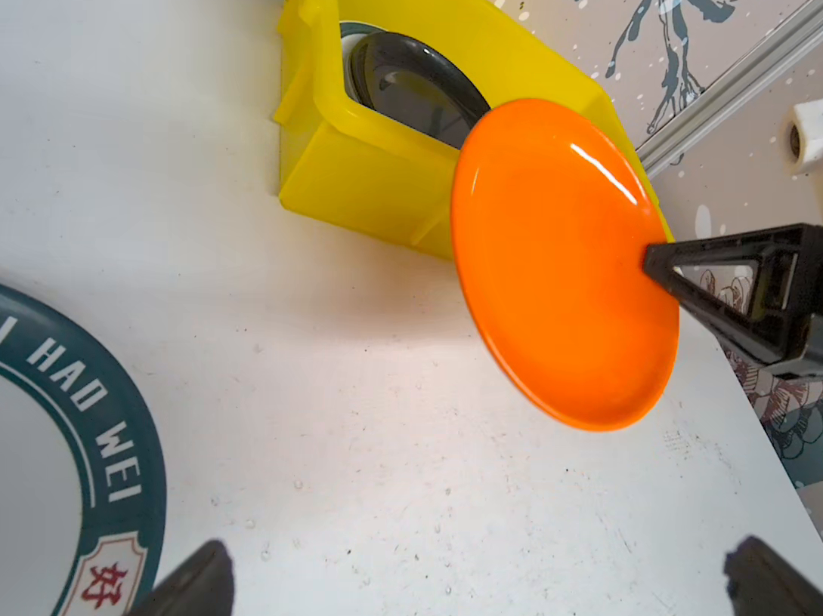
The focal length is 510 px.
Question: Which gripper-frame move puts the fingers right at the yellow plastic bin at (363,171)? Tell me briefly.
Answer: Head 69mm to the left, 0mm up and 239mm forward.

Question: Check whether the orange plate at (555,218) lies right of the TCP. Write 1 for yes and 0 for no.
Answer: 1

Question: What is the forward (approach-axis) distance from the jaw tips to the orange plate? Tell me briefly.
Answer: Looks like 172mm.

